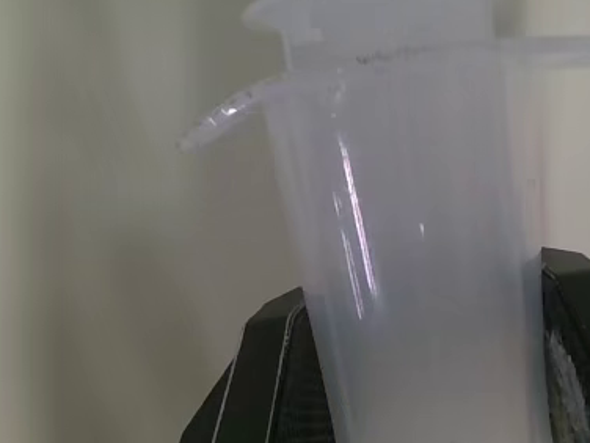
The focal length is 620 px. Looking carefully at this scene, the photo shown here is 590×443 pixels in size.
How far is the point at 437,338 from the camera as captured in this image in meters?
0.077

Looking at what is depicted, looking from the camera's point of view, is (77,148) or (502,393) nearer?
(502,393)

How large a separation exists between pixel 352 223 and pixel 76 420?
0.075 m

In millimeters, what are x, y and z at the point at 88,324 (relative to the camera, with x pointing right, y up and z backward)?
(-38, -19, -119)

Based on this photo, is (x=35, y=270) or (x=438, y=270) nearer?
(x=438, y=270)

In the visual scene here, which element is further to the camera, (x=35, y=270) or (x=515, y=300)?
(x=35, y=270)

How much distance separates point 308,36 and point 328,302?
3.3 centimetres

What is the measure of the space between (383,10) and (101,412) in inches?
3.44

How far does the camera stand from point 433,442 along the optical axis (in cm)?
8.0

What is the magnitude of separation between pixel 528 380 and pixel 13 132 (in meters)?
0.102

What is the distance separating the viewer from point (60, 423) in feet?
0.397

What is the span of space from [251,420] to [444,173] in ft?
0.117

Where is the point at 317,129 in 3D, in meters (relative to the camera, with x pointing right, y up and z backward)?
(0.003, 0.011, -0.074)

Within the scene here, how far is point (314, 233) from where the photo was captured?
0.077 metres

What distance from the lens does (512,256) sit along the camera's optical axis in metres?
0.076

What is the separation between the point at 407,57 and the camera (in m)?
0.071

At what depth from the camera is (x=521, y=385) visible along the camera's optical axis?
78 millimetres

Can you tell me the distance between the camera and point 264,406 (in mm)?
67

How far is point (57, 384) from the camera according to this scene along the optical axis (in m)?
0.122

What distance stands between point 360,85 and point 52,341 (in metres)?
0.083

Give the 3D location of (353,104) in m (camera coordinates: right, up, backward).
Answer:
(0.007, 0.013, -0.072)
